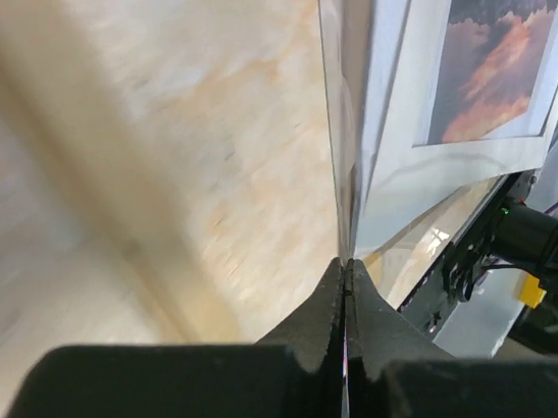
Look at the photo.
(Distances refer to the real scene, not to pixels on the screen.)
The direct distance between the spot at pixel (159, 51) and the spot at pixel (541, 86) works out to 0.403 m.
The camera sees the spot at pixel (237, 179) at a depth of 0.174 m.
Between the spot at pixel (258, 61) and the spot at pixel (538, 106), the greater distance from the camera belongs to the spot at pixel (538, 106).
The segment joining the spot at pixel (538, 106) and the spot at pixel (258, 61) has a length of 0.378 m.
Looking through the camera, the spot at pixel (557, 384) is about 0.029 m away.
